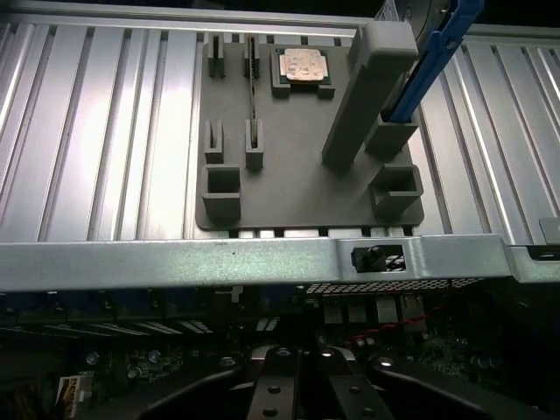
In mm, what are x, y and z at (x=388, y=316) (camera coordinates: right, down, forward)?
(76, 71, 240)

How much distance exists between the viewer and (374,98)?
0.247m

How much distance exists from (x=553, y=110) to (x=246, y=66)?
1.165 feet

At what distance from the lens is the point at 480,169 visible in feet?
1.163

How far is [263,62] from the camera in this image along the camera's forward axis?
378 mm

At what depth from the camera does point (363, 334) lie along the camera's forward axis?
0.816 feet

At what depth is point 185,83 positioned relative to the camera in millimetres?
371

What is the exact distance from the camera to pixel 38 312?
14.7 cm

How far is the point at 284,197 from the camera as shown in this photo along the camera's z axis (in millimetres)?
320

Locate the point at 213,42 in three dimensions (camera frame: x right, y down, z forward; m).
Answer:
(-0.069, -0.178, 0.355)

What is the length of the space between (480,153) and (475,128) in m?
0.033

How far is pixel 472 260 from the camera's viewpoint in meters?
0.128

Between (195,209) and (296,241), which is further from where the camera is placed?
(195,209)

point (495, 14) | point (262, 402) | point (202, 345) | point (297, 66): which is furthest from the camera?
point (495, 14)

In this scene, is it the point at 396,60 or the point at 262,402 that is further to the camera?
the point at 396,60

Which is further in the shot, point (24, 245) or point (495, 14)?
point (495, 14)

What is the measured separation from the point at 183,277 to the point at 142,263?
0.049ft

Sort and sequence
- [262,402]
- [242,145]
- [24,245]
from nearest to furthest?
[262,402], [24,245], [242,145]

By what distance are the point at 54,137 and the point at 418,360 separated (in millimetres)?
378

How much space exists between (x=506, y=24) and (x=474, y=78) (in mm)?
132

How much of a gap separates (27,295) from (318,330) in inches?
7.14

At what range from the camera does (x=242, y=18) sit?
1.342 feet

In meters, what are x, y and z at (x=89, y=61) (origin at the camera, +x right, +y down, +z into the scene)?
(-0.207, -0.167, 0.371)
